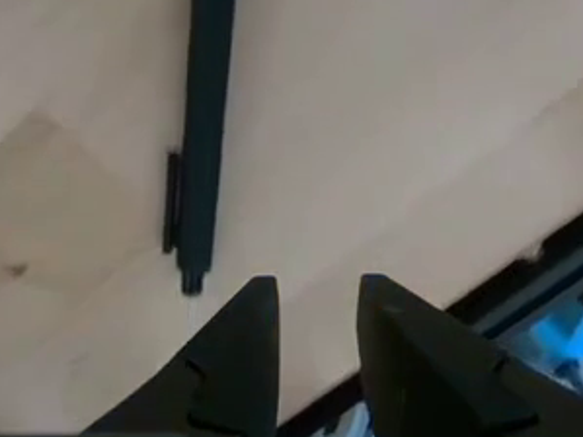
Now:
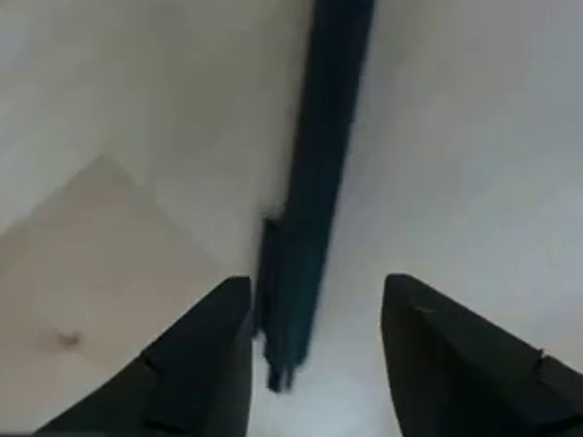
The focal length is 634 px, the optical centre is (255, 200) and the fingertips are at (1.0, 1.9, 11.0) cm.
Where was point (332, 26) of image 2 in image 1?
[206, 0]
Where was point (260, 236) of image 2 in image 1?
[165, 166]
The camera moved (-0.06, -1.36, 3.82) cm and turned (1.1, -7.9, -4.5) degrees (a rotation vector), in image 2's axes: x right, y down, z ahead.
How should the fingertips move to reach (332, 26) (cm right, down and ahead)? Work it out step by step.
Match in image 1: (206, 0)
Lens distortion: small
With the camera's turn undone = (206, 0) rotated by (-1.1, 7.9, 4.5) degrees = (309, 13)
Shift in x = 309 - 332 = -23 px
Pixels from centre = 309 - 255 = 54 px
Depth = (focal length · move right - pixels from centre · move ahead) / shift = (634 · (-0.06) - 54 · 3.82) / (-23) = (-38.04 - 206.28) / (-23) = -244.32 / (-23) = 10.6 cm
Right of the camera = (x - centre x) · depth / focal length = (332 - 255) · 10.6 / 634 = 1.3 cm
Down from the camera = (y - centre y) · depth / focal length = (26 - 200) · 10.6 / 634 = -2.9 cm
From the fingertips = (right, down, depth) - fingertips = (1.3, -2.9, 10.6) - (1.0, 1.9, 11.0) = (0.3, -4.8, -0.4) cm
Would closing now pinch that exact spot? no
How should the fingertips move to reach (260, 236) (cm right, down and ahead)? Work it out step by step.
Match in image 1: (165, 166)
Lens distortion: small
With the camera's turn undone = (165, 166) rotated by (-1.1, 7.9, 4.5) degrees = (255, 175)
Shift in y = 175 - 236 = -61 px
Pixels from centre = 175 - 200 = -25 px
Depth = (focal length · move down - pixels from centre · move ahead) / shift = (634 · (-1.36) - (-25) · 3.82) / (-61) = (-862.24 - (-95.5)) / (-61) = -766.74 / (-61) = 12.6 cm
Right of the camera = (x - centre x) · depth / focal length = (260 - 255) · 12.6 / 634 = 0.1 cm
Down from the camera = (y - centre y) · depth / focal length = (236 - 200) · 12.6 / 634 = 0.7 cm
From the fingertips = (right, down, depth) - fingertips = (0.1, 0.7, 12.6) - (1.0, 1.9, 11.0) = (-0.9, -1.2, 1.6) cm
Would closing now pinch that exact spot? no
